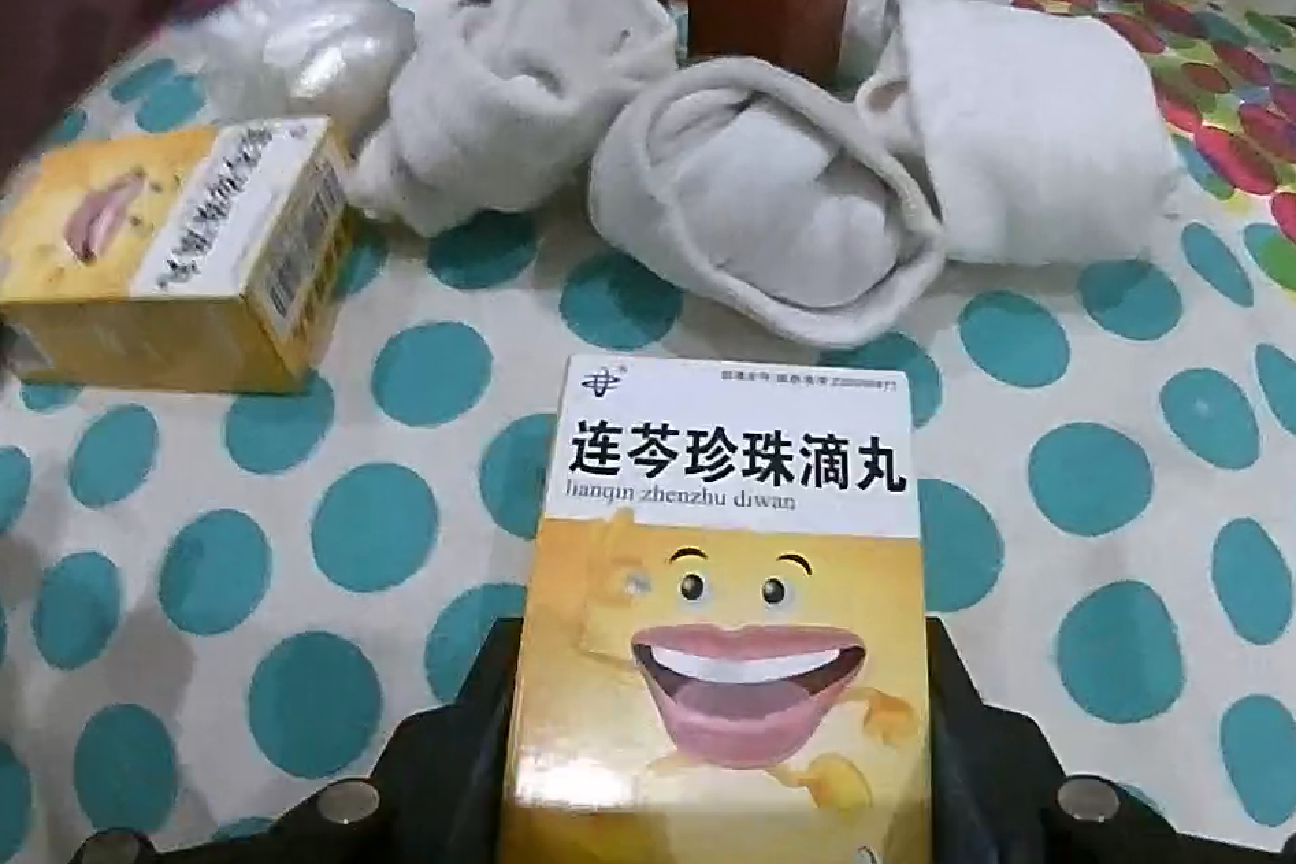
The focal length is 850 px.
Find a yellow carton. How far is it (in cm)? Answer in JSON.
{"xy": [717, 807], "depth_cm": 9.1}
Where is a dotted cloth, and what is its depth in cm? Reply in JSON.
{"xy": [1272, 522], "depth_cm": 14.6}
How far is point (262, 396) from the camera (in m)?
0.154
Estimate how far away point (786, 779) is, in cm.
9.2
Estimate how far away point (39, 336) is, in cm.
13.6
